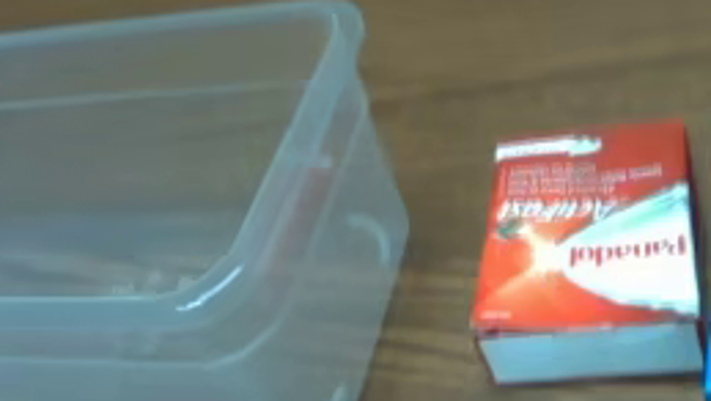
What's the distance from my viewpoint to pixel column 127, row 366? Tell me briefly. Looks like 0.269 m.
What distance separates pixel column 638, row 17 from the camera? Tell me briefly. About 0.403 m from the camera.
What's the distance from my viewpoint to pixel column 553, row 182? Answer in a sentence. Pixel column 553, row 182 sits about 0.308 m away.
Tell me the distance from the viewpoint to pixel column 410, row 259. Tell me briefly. Roughly 0.350 m from the viewpoint.
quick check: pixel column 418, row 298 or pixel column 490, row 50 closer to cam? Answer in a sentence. The nearer one is pixel column 418, row 298.
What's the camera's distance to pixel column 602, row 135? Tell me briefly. 0.316 m from the camera.
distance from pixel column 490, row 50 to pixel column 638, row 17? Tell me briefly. Just about 0.072 m.
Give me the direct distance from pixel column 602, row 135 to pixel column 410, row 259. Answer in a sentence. I'd say 0.089 m.
